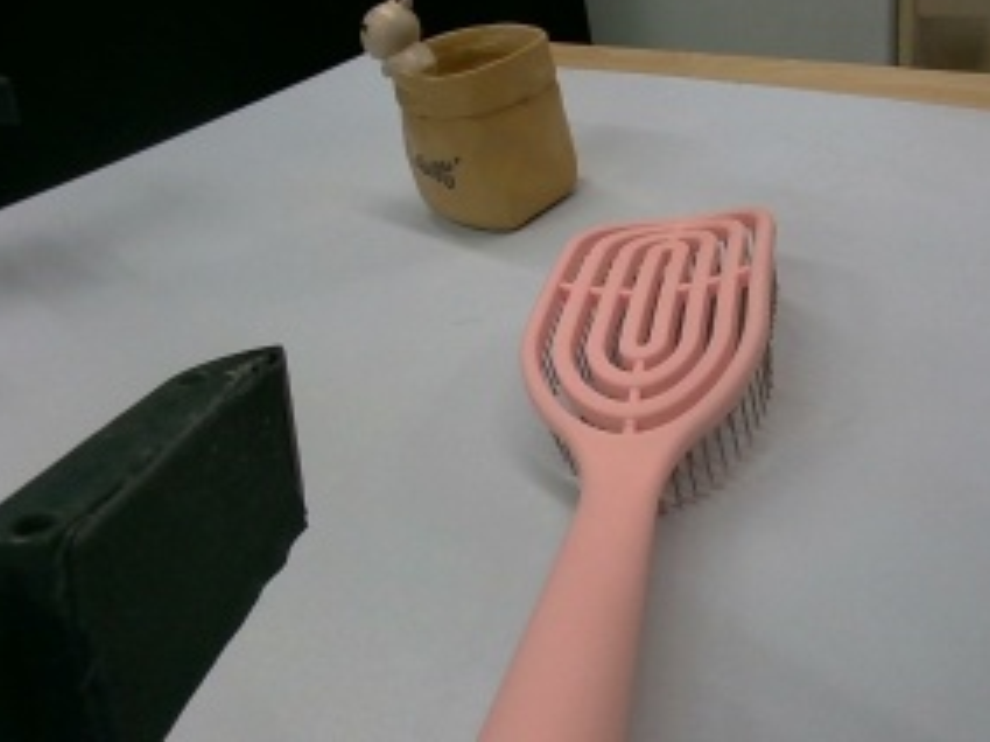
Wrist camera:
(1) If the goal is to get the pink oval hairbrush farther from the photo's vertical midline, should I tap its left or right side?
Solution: left
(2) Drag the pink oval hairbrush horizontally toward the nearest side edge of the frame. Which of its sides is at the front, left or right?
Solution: right
